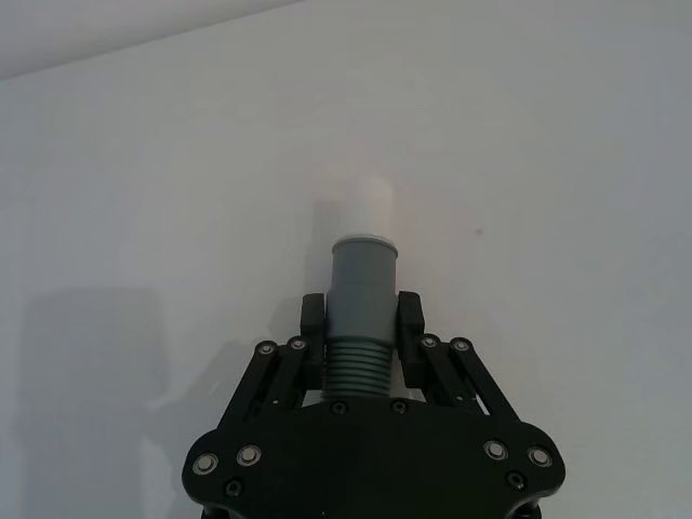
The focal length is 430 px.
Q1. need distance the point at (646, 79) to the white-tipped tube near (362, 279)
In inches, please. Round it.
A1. 7

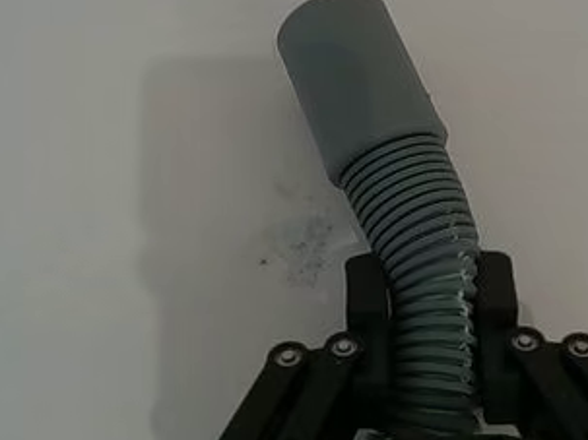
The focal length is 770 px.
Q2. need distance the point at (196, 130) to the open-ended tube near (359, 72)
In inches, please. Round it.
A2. 2

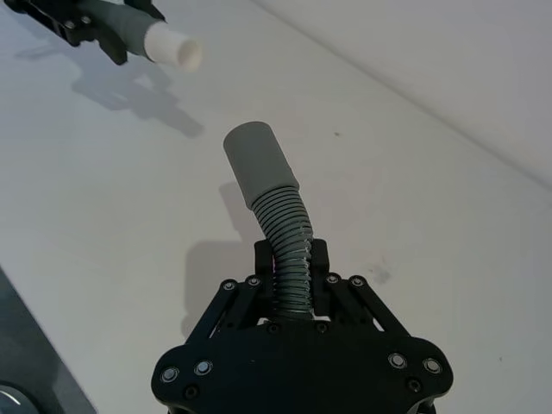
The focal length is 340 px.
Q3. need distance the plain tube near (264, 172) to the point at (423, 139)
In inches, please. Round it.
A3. 12

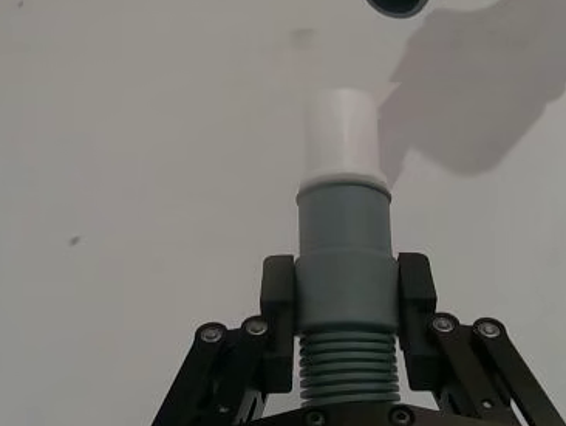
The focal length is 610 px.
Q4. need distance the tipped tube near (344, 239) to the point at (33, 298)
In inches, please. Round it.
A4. 8

